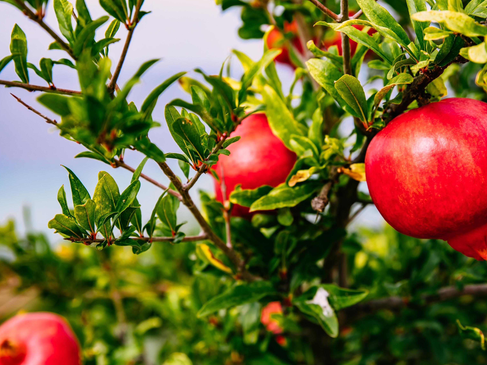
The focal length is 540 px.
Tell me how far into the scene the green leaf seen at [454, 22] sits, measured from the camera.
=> about 11 in
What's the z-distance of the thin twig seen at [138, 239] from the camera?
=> about 13 in
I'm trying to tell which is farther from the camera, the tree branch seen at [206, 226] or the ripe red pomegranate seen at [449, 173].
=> the tree branch
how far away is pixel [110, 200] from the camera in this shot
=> about 13 in
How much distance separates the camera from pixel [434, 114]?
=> about 12 in
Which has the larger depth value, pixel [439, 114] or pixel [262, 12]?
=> pixel [262, 12]
